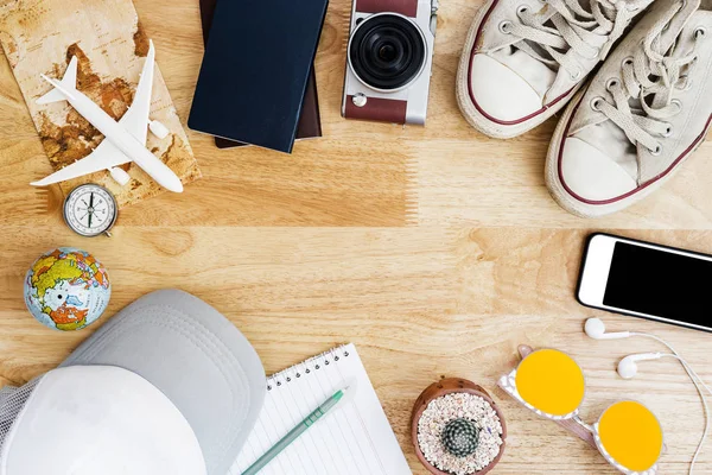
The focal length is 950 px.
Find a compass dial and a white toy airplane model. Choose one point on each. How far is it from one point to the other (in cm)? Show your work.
Compass dial: pixel (90, 210), depth ≈ 77.4 cm
White toy airplane model: pixel (114, 132), depth ≈ 76.4 cm
Gap in the image plane ≈ 6.6 cm
Depth gap = 77.4 − 76.4 = 1.0 cm
Straight-line distance = √(gap in the image plane² + depth gap²) = √(6.6² + 1.0²) = 6.7 cm
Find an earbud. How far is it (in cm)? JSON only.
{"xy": [633, 363], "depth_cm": 78.2}
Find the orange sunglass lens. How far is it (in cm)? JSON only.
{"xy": [551, 381], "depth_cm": 77.2}
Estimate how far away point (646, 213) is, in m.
0.79
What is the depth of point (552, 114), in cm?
77.7
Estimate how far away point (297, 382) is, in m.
0.79
